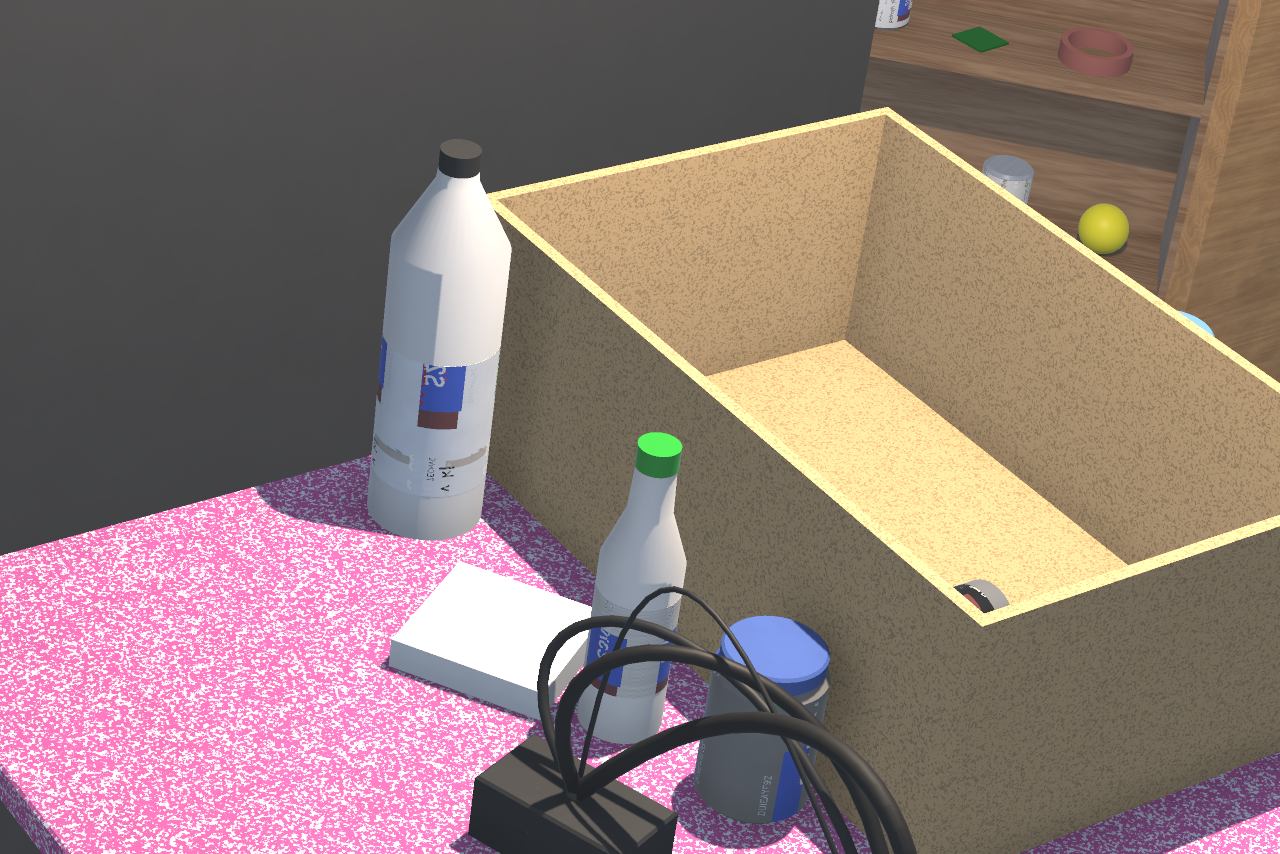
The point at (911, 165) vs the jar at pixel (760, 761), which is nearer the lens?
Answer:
the jar at pixel (760, 761)
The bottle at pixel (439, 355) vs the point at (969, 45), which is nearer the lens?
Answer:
the bottle at pixel (439, 355)
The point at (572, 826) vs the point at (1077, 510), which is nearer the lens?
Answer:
the point at (572, 826)
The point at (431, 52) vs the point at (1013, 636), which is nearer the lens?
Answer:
the point at (1013, 636)
